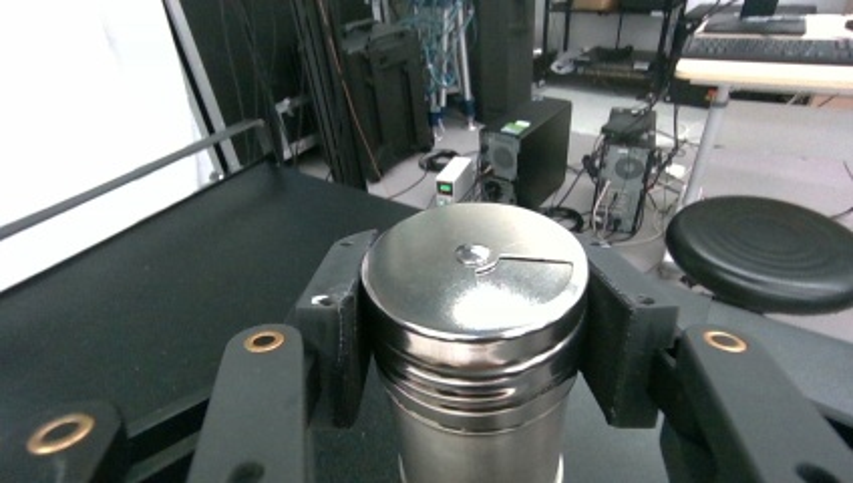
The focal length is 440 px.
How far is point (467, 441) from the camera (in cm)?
7.7
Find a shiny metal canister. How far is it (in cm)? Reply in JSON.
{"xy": [475, 272], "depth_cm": 8.0}
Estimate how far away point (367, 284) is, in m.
0.080
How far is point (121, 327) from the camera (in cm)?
20.4
